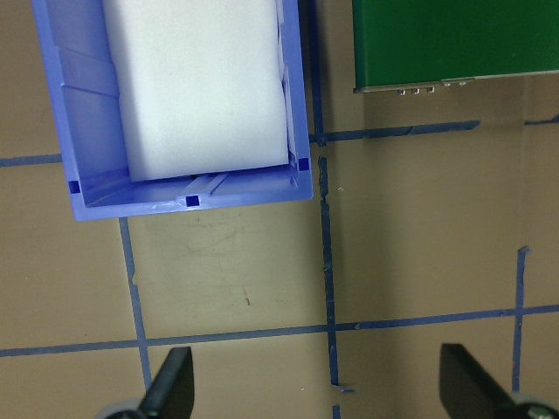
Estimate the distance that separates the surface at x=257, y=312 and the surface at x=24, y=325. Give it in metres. 0.293 m
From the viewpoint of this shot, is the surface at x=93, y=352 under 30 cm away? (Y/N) N
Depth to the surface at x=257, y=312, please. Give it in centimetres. 50.4 cm
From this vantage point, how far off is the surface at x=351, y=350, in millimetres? 515 mm
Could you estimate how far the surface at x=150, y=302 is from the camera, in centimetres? 50.1 cm
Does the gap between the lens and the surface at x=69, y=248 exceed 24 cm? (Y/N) Y
